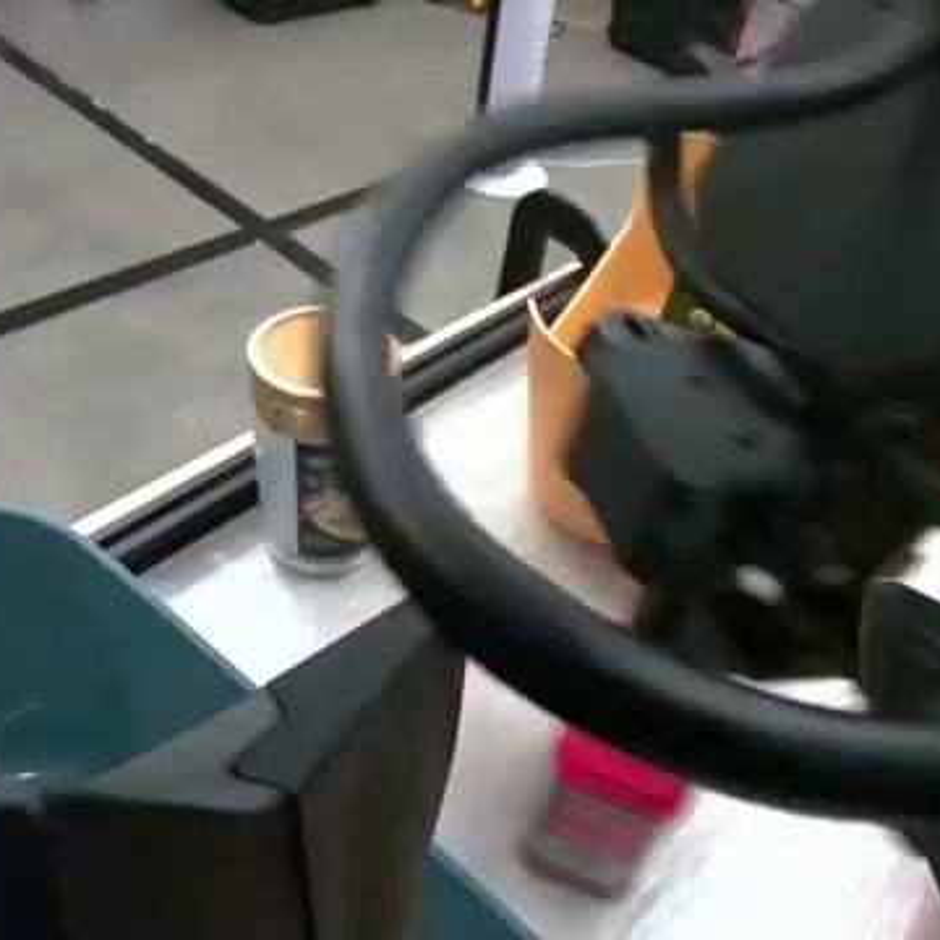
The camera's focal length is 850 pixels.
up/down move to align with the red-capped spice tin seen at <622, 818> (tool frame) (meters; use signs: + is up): -0.17
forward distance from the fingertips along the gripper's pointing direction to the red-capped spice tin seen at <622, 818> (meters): 0.15
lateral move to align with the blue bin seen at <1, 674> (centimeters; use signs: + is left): 20
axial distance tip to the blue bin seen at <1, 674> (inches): 5
